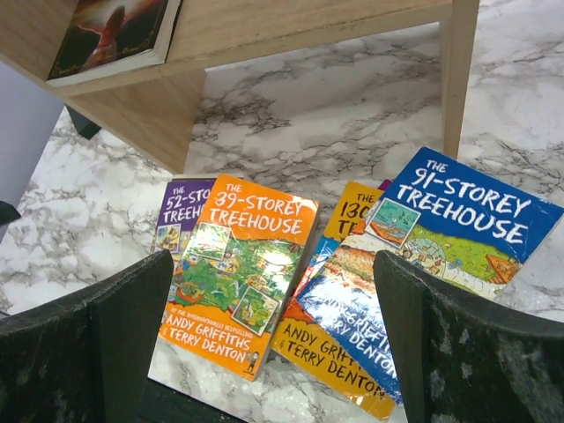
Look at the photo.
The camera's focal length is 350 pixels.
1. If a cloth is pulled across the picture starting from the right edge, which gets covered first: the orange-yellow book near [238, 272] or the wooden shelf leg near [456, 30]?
the wooden shelf leg
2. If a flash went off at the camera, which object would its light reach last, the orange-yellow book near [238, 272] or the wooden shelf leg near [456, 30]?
the orange-yellow book
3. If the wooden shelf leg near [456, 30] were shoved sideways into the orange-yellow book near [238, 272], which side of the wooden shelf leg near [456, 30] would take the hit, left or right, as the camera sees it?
left
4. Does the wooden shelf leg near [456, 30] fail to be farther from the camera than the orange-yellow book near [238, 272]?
yes
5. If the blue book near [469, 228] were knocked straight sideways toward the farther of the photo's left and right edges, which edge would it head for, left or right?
left
